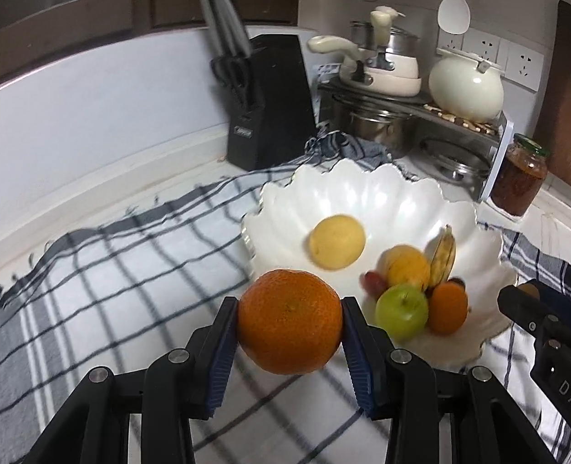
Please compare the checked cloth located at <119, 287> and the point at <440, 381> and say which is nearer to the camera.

That would be the point at <440, 381>.

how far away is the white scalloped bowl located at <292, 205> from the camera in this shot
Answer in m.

Approximately 0.329 meters.

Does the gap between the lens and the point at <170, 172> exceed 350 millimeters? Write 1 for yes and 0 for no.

1

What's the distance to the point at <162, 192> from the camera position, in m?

Estimated at 0.422 meters.

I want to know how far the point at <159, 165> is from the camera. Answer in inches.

Its depth is about 17.1 inches.

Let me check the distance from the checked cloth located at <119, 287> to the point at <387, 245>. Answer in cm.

Best guess: 32.5 centimeters.

